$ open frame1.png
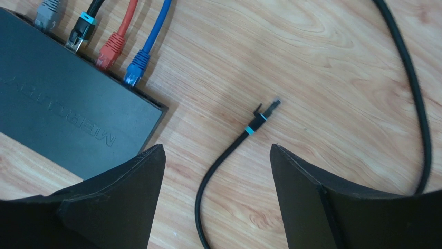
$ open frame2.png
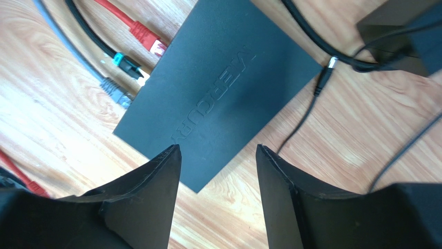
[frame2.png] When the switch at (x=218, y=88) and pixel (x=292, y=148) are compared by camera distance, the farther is pixel (x=292, y=148).
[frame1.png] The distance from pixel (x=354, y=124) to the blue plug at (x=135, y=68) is 218 millimetres.
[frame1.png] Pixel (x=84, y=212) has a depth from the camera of 62 millimetres.
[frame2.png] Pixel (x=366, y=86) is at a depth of 186 millimetres.
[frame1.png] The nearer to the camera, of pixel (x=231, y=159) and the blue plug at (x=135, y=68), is the blue plug at (x=135, y=68).
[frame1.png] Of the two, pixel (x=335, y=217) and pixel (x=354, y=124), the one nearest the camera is pixel (x=335, y=217).
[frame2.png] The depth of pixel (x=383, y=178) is 216 millimetres.
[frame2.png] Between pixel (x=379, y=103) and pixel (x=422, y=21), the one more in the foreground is pixel (x=422, y=21).
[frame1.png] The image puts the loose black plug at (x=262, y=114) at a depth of 212 millimetres.
